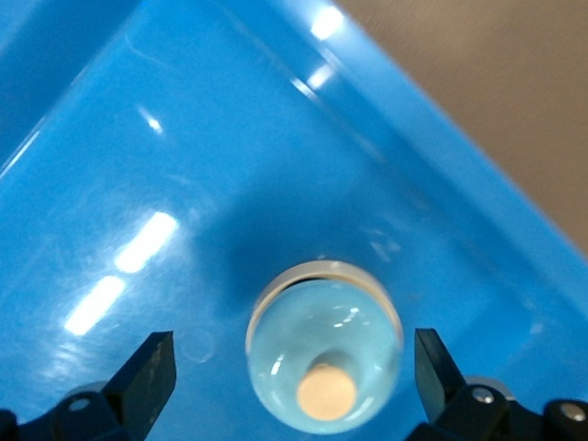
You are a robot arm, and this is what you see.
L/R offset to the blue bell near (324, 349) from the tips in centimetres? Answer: I need to move sideways to line up with the blue bell near (324, 349), and the move is 1.2 centimetres right.
